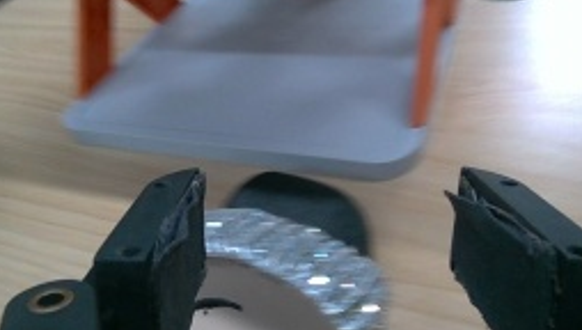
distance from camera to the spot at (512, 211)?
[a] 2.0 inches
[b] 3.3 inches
b
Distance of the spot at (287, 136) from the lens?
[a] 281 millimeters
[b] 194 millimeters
a
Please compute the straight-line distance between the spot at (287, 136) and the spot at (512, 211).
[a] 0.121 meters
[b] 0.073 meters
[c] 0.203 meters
c
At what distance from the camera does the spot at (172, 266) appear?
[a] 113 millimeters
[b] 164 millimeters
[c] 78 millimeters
c
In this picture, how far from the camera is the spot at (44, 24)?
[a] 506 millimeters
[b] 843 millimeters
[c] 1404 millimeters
a
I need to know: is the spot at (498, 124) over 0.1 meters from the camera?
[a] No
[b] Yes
b
